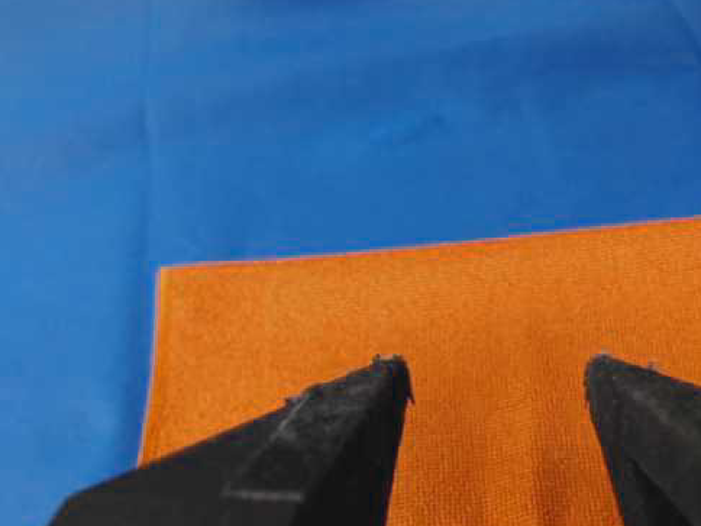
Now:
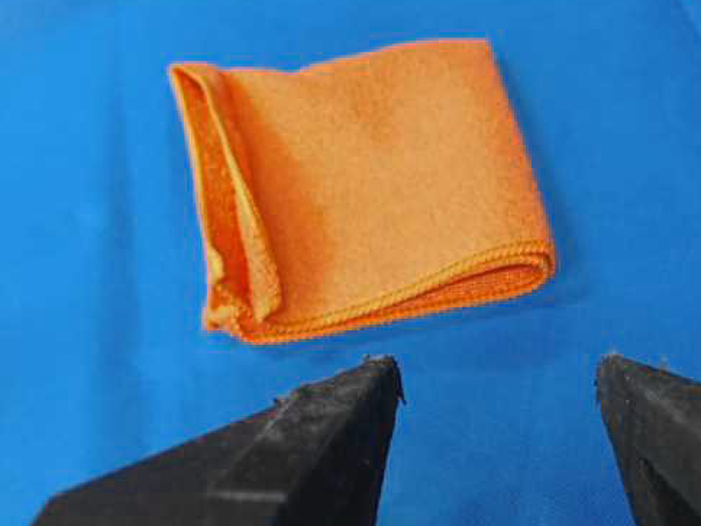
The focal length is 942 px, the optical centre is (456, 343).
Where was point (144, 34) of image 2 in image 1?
[182, 203]
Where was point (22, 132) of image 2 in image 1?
[45, 318]
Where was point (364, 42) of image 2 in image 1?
[416, 230]
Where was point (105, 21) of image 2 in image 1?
[142, 184]
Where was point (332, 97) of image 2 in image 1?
[378, 311]
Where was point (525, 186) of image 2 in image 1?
[588, 447]
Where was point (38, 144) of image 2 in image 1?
[60, 334]
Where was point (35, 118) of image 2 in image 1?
[60, 301]
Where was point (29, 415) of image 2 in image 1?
out of view
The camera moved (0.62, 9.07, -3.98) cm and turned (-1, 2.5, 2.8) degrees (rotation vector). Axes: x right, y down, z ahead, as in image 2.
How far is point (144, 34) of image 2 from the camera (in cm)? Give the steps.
In image 1: (182, 203)
Lens distortion: small
Without the rotation = (182, 203) rotated by (1, -2.5, -2.8) degrees = (129, 199)
Parallax in y = 199 - 34 = 165 px
Pixels from centre = 199 - 343 = -144 px
Depth = (focal length * move down - pixels from centre * move ahead) / parallax = (942 * 9.07 - (-144) * (-3.98)) / 165 = (8543.94 - 573.12) / 165 = 7970.82 / 165 = 48.3 cm
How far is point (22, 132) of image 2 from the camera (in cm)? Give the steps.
In image 1: (45, 318)
Lens distortion: small
Without the rotation = (45, 318) rotated by (1, -2.5, -2.8) degrees = (-6, 322)
Parallax in y = 322 - 132 = 190 px
Pixels from centre = 322 - 343 = -21 px
Depth = (focal length * move down - pixels from centre * move ahead) / parallax = (942 * 9.07 - (-21) * (-3.98)) / 190 = (8543.94 - 83.58) / 190 = 8460.36 / 190 = 44.5 cm
